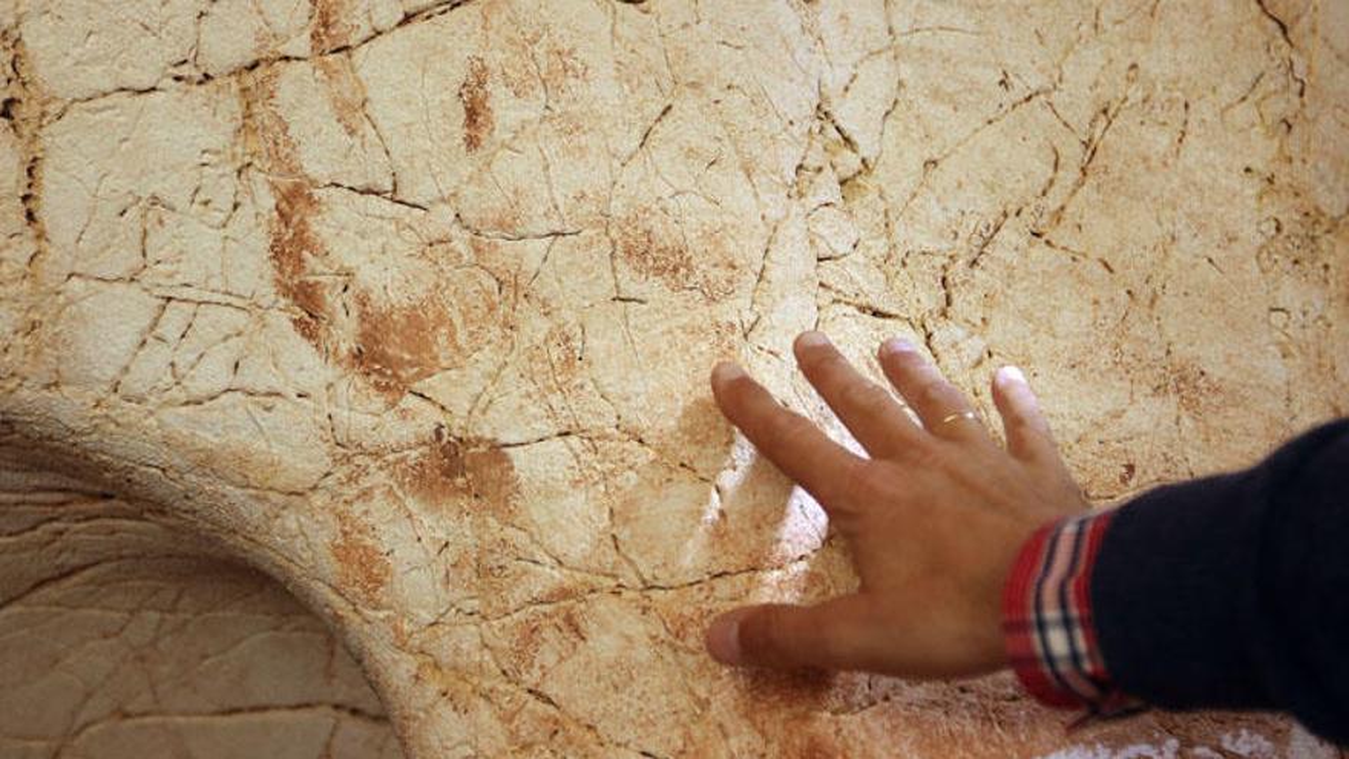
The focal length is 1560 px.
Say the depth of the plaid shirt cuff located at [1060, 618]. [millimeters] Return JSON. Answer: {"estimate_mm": 712}
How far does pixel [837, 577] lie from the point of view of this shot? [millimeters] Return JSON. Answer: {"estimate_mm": 881}
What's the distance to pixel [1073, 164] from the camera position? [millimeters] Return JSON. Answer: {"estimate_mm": 996}
